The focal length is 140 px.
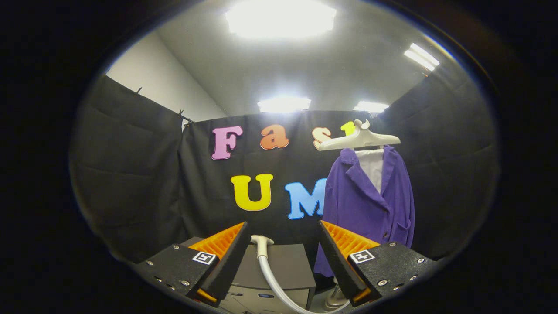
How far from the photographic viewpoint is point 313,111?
120.6cm

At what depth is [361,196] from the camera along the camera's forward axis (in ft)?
1.394

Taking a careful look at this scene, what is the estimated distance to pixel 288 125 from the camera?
1143mm

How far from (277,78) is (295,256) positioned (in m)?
2.291

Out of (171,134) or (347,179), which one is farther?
(171,134)

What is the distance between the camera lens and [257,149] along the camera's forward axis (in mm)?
1063

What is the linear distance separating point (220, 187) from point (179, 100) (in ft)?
3.796

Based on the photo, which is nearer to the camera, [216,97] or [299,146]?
[299,146]

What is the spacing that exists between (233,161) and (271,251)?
0.766 m

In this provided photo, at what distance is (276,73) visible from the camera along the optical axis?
5.418 ft

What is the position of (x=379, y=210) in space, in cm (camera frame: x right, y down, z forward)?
(34.0, 19.3, 39.5)

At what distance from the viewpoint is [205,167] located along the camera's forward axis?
0.976 meters

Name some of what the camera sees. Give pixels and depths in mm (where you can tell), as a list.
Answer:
- purple jacket (368,204): 411 mm
- grey cabinet (287,265): 359 mm
- hose (272,279)
- cream hanger (359,139)
- white shirt (372,165): 467 mm

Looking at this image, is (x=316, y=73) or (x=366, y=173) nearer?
(x=366, y=173)

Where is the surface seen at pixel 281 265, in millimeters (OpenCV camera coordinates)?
(-3, 400, 362)

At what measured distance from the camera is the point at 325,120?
3.874ft

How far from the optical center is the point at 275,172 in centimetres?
102.3

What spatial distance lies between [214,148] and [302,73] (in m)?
1.751
